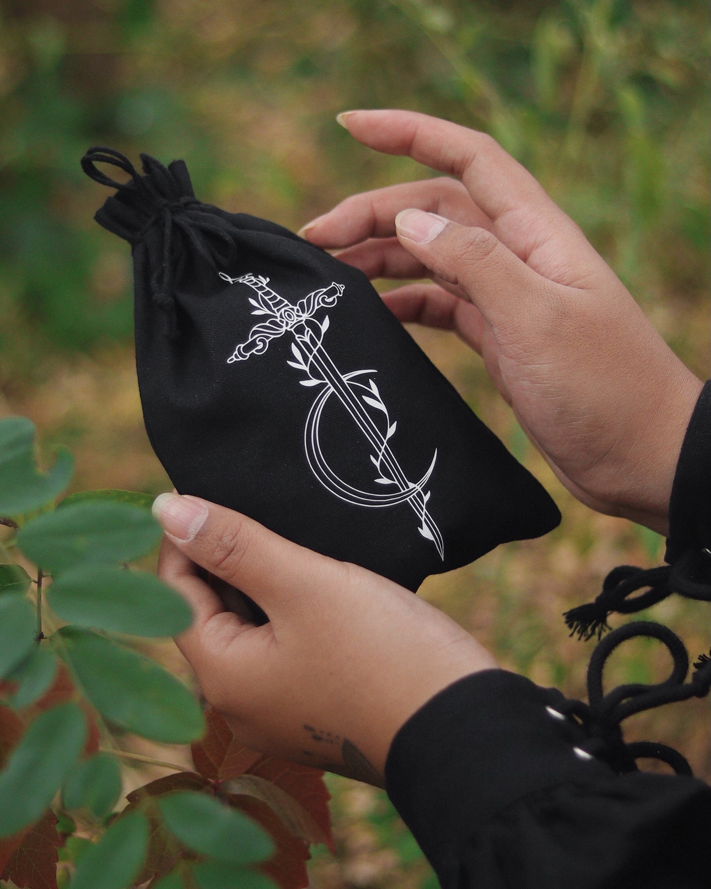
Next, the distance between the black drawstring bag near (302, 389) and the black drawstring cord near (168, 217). 9.2 centimetres
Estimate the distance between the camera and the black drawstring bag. 43.4 centimetres
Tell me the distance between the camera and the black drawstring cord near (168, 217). 45.5 centimetres
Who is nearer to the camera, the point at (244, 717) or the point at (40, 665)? The point at (40, 665)
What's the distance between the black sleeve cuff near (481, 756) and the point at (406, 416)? 14.6 centimetres
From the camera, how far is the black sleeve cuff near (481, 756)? 34.7 centimetres
